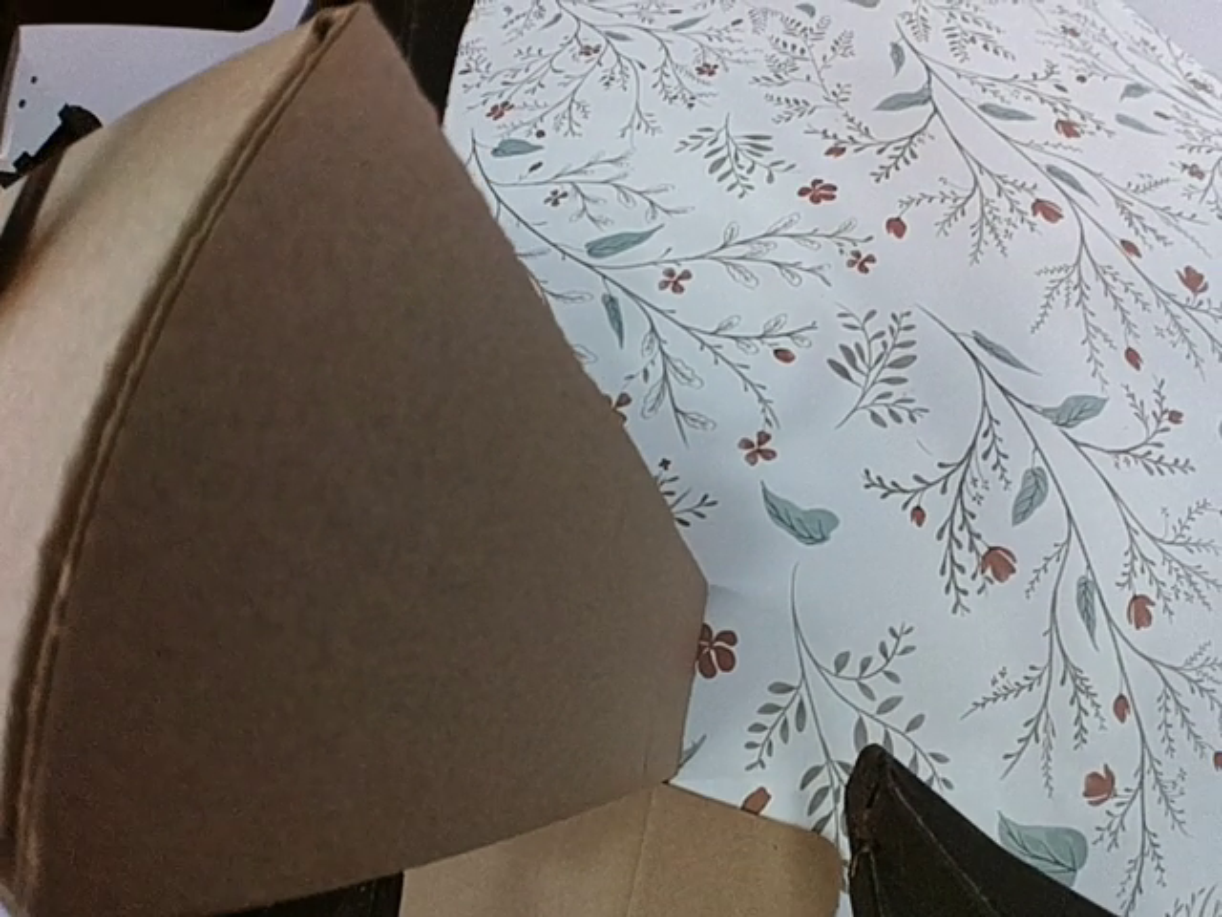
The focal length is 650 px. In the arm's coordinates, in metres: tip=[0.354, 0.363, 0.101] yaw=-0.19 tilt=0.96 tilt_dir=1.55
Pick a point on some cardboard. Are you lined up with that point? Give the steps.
Cardboard: pixel (663, 851)
Going straight down, the gripper lands at: (696, 786)
Offset right in the image ≈ -0.011 m
Offset up in the image ≈ -0.019 m
Image right, in the arm's axes = (cos(yaw), sin(yaw)) = (cos(-0.19), sin(-0.19)) = (0.982, -0.189)
Image up, in the arm's axes = (-sin(yaw), cos(yaw)) = (0.189, 0.982)
Move = offset right · image right + offset up · image up = -0.011 · (0.982, -0.189) + (-0.019) · (0.189, 0.982) = (-0.014, -0.017) m
New position = tip + move = (0.354, 0.363) + (-0.014, -0.017) = (0.340, 0.346) m
Distance to move = √((-0.014)² + (-0.017)²) = 0.022 m
Lined up (within 0.02 m)? 0.022 ≥ 0.02, so no
